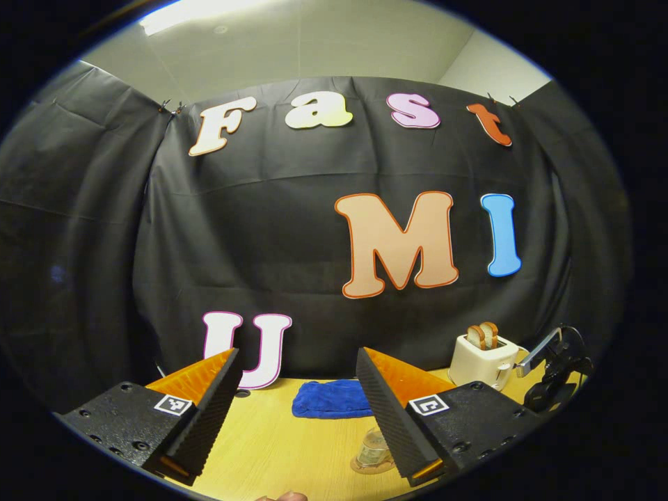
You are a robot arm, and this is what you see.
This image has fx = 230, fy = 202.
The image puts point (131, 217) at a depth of 51.8 cm.
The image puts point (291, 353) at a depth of 59.5 cm.
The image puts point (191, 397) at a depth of 6.5 cm.
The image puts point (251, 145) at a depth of 64.0 cm.
